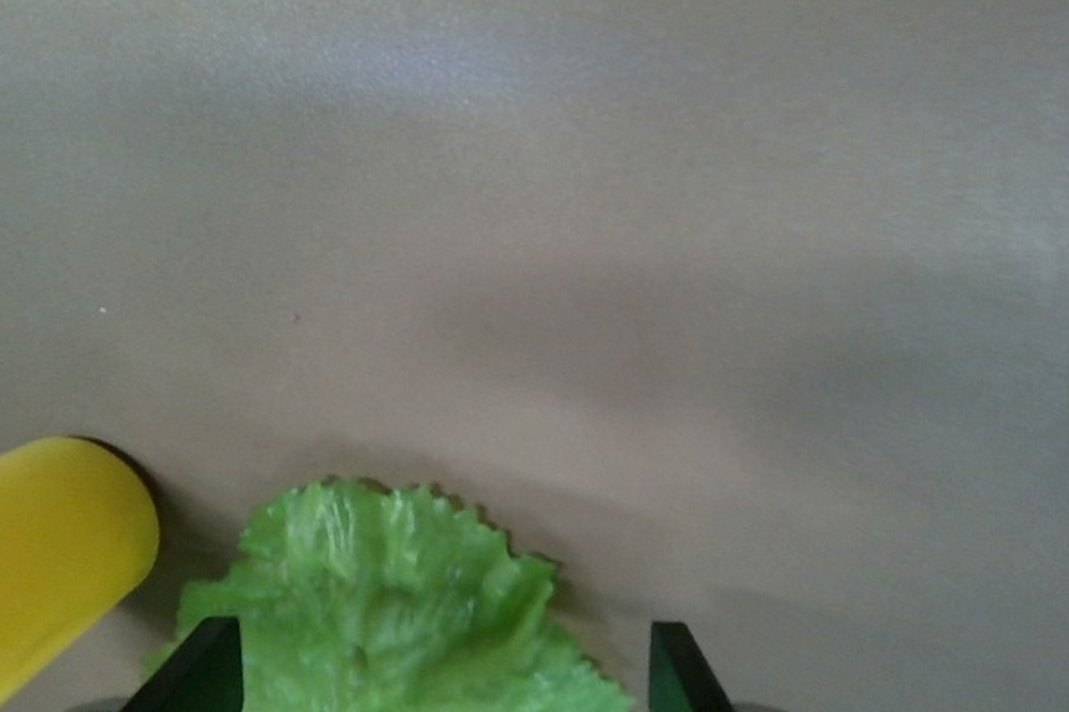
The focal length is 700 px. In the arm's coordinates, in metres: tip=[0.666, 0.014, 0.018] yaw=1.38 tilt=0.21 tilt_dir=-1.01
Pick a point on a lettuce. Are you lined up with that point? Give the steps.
Lettuce: at (414, 685)
Going straight down, the gripper lands at: (458, 618)
Error right in the picture ≈ -0.012 m
Error up in the picture ≈ -0.020 m
Picture right, in the arm's axes = (cos(yaw), sin(yaw)) = (cos(1.38), sin(1.38)) = (0.190, 0.982)
Picture up, in the arm's axes = (-sin(yaw), cos(yaw)) = (-0.982, 0.190)
Move = error right · picture right + error up · picture up = -0.012 · (0.190, 0.982) + (-0.020) · (-0.982, 0.190) = (0.017, -0.016) m
Target = tip + move = (0.666, 0.014) + (0.017, -0.016) = (0.683, -0.002) m
Distance to move = √(0.017² + (-0.016)²) = 0.023 m
Lined up (within 0.02 m)? 0.023 ≥ 0.02, so no
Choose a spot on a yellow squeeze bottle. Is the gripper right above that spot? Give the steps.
Yellow squeeze bottle: at (35, 538)
Going straight down, the gripper lands at: (458, 618)
Error right in the picture ≈ -0.088 m
Error up in the picture ≈ 0.030 m
Picture right, in the arm's axes = (cos(yaw), sin(yaw)) = (cos(1.38), sin(1.38)) = (0.190, 0.982)
Picture up, in the arm's axes = (-sin(yaw), cos(yaw)) = (-0.982, 0.190)
Move = error right · picture right + error up · picture up = -0.088 · (0.190, 0.982) + 0.030 · (-0.982, 0.190) = (-0.046, -0.081) m
Target = tip + move = (0.666, 0.014) + (-0.046, -0.081) = (0.620, -0.067) m
Distance to move = √((-0.046)² + (-0.081)²) = 0.093 m
Lined up (within 0.02 m)? 0.093 ≥ 0.02, so no
